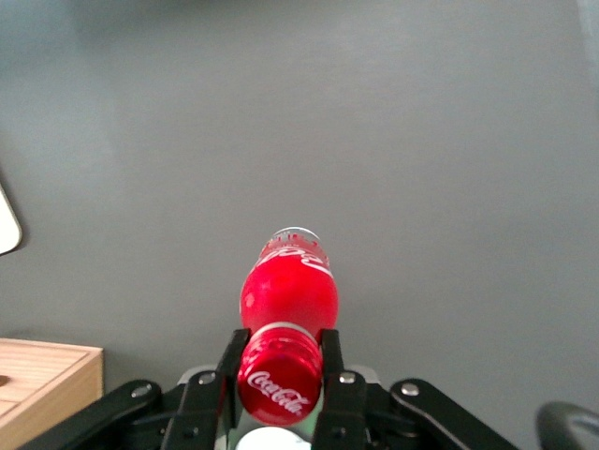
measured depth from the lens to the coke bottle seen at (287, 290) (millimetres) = 155
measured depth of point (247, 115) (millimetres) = 588
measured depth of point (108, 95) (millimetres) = 596
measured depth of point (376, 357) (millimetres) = 642
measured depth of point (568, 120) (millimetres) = 558
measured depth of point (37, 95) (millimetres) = 603
